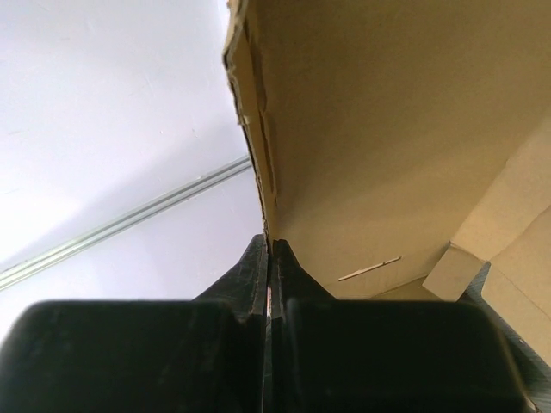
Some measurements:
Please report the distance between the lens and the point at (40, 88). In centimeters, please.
~49.6 cm
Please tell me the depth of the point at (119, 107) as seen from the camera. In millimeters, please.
~596 mm
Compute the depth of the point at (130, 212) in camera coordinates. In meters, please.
~0.896 m
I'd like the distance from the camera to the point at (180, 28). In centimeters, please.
~52.7 cm
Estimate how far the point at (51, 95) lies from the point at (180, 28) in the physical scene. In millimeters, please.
~225 mm
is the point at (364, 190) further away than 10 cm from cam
Yes
